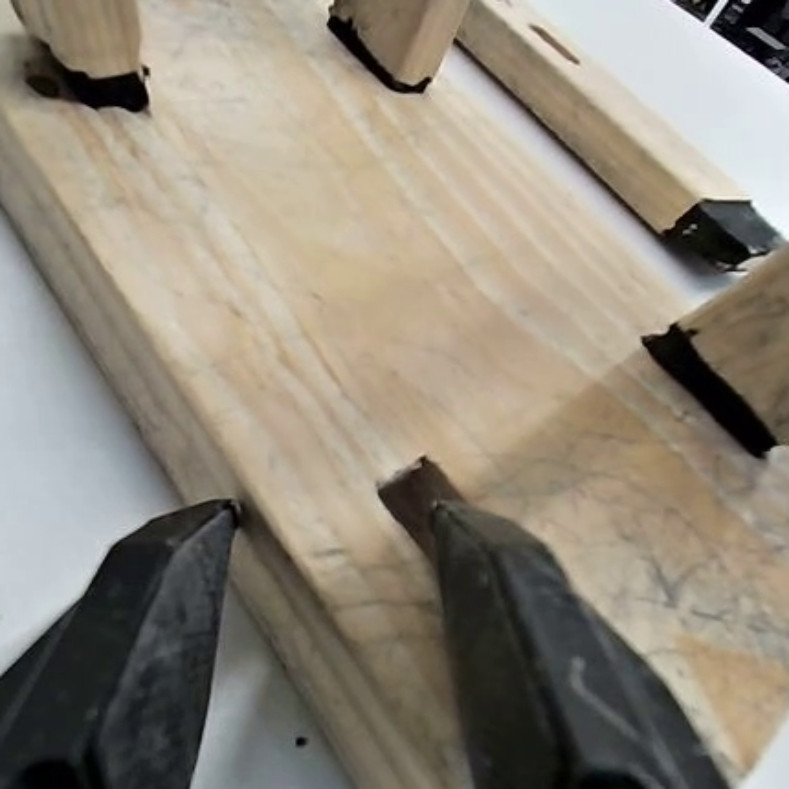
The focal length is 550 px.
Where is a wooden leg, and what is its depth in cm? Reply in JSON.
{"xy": [784, 356], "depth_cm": 14.4}
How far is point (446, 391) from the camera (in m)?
0.121
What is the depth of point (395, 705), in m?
0.083
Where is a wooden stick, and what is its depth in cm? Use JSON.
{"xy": [641, 156], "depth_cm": 24.1}
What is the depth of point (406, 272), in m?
0.138
